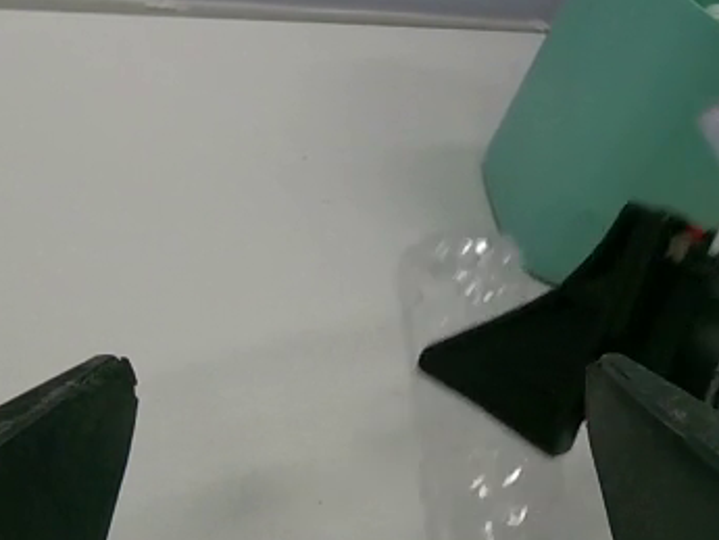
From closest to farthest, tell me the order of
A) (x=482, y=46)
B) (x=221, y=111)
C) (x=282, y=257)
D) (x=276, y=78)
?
(x=282, y=257)
(x=221, y=111)
(x=276, y=78)
(x=482, y=46)

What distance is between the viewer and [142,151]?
616 mm

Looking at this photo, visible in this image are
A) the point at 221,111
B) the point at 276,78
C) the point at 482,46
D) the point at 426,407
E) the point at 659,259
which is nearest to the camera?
the point at 659,259

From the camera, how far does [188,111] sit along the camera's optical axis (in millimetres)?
667

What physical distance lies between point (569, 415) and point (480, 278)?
356mm

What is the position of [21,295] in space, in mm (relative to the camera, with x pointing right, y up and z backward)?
(-202, -15, -495)

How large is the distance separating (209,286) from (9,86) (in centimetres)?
22.4

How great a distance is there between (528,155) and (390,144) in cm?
13.2

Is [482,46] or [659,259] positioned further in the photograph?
[482,46]

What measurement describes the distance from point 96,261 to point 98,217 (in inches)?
1.57

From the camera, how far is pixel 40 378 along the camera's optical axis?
1.517 feet

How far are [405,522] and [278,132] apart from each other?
350 millimetres

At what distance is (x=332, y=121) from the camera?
2.388 feet

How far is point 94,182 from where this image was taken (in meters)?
0.577

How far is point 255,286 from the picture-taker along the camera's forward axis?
565mm

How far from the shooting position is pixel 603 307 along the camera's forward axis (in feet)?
0.969

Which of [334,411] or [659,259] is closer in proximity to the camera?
[659,259]

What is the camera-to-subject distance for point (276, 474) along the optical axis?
1.557ft

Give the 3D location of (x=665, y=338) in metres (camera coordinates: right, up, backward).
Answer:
(0.111, -0.025, -0.290)

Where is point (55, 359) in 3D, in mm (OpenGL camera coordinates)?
(-174, -51, -473)

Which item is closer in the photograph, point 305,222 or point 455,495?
point 455,495

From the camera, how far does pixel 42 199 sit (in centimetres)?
55.1

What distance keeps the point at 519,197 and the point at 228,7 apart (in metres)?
0.353
